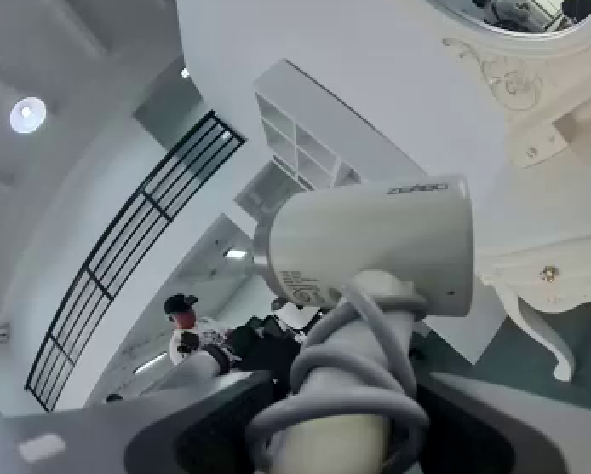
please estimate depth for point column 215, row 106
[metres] About 3.186 metres.
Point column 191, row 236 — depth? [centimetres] Roughly 327.9 centimetres from the viewpoint.
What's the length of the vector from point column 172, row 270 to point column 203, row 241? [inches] Roughly 21.6 inches in a straight line.
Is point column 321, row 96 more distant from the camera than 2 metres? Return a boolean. false
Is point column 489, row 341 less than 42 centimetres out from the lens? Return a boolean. false
